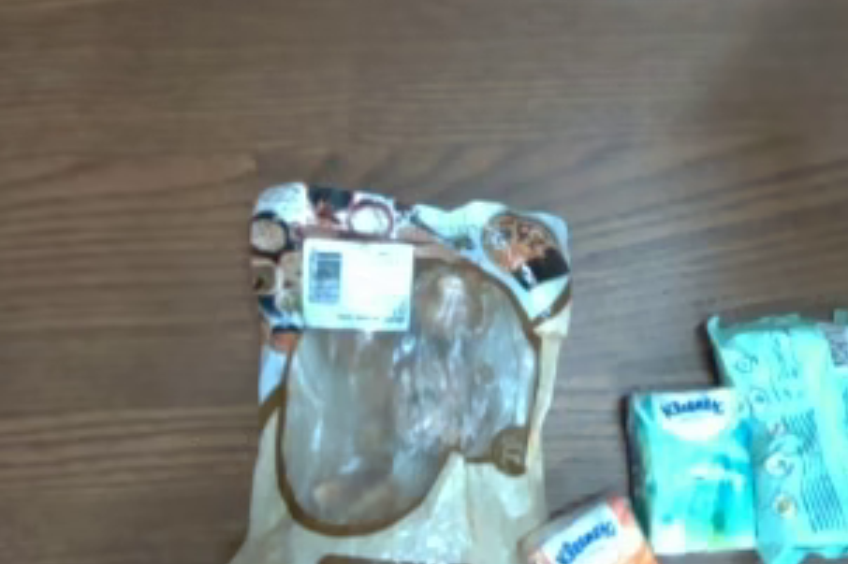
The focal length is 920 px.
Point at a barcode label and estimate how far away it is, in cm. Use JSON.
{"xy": [355, 273], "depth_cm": 41.0}
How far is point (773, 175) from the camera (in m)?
0.467
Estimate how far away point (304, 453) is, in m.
0.416
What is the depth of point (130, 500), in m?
0.421
